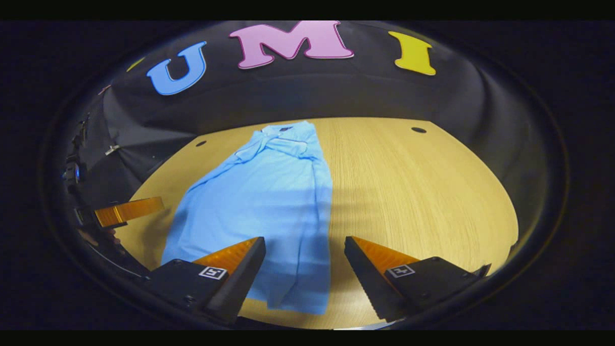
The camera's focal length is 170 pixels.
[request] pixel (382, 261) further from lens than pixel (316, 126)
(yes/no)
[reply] no
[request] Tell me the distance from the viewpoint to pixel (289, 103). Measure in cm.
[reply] about 58.9 centimetres
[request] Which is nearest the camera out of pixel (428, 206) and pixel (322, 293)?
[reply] pixel (322, 293)
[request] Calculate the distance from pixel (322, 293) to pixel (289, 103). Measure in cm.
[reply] about 66.2 centimetres
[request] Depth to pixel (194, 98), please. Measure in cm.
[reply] about 50.5 centimetres
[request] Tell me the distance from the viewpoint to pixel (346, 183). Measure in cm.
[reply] about 30.2 centimetres
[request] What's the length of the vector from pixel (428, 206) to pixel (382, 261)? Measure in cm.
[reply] about 21.1 centimetres
